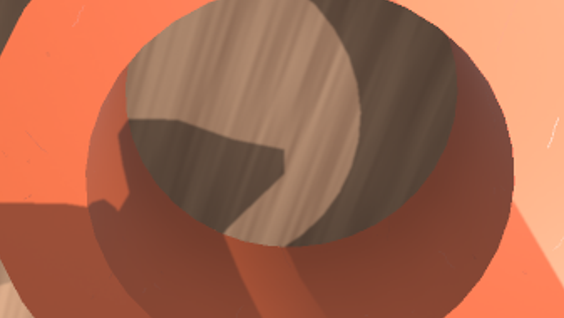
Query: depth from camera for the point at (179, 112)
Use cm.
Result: around 19.9 cm
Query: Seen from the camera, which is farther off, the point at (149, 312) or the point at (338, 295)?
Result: the point at (338, 295)
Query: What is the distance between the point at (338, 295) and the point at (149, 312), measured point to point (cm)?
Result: around 4.6 cm
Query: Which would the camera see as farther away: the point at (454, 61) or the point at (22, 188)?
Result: the point at (454, 61)
